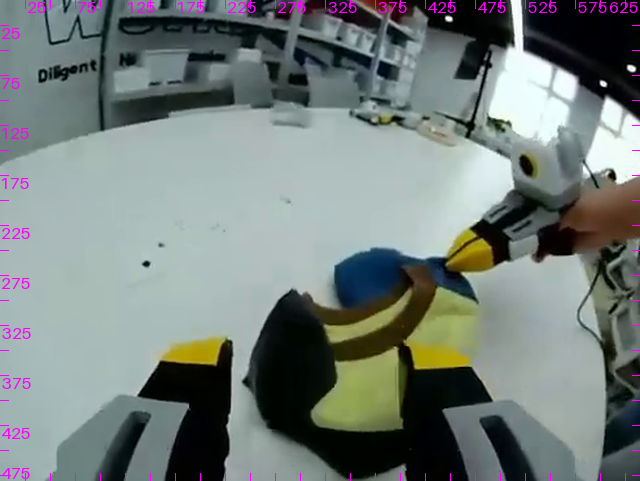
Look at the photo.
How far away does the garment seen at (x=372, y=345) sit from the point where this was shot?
19.1 cm
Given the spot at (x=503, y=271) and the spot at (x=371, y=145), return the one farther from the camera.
The spot at (x=371, y=145)
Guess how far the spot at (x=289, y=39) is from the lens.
186.4 cm
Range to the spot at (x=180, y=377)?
7.4 cm
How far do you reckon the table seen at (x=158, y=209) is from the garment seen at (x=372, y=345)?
32.1 cm
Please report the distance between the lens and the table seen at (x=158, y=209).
33.3 cm
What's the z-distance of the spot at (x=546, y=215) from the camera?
20.6 cm
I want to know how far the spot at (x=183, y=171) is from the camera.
43.2 cm
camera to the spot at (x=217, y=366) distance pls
8.4 cm
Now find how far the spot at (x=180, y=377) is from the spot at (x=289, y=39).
250.0 cm
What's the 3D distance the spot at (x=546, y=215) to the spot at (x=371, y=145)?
64.0 cm
